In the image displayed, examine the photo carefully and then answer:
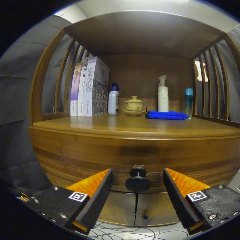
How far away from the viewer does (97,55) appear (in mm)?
491

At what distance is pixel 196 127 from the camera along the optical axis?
0.651ft

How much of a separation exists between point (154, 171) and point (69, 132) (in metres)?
0.167

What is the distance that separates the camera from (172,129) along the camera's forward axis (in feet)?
0.589

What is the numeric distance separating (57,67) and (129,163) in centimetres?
102.8

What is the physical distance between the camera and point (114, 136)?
0.169 meters

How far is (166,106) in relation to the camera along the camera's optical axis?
1.317 ft

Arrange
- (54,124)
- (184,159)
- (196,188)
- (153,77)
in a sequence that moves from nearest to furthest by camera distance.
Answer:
(196,188) → (184,159) → (54,124) → (153,77)

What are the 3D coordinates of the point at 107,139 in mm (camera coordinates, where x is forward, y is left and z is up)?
(168, 20, -34)

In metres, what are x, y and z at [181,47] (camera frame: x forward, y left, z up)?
(0.314, -0.245, 0.373)

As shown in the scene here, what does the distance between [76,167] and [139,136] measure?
5.88 inches

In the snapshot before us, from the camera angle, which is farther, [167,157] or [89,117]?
[89,117]

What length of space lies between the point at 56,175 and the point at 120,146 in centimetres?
20.4

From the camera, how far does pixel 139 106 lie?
390mm

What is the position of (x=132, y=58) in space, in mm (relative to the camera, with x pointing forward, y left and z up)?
(473, -47, 361)

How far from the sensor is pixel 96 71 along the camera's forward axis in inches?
13.58

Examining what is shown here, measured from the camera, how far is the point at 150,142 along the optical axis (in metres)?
0.155

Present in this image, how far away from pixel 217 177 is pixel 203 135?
14.2 centimetres

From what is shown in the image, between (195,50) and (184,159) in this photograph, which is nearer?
(184,159)

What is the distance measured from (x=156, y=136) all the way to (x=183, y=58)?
0.544m

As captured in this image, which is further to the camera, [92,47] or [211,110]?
[92,47]

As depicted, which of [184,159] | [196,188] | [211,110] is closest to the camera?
[196,188]

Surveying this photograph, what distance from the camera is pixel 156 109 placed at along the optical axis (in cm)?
48.8
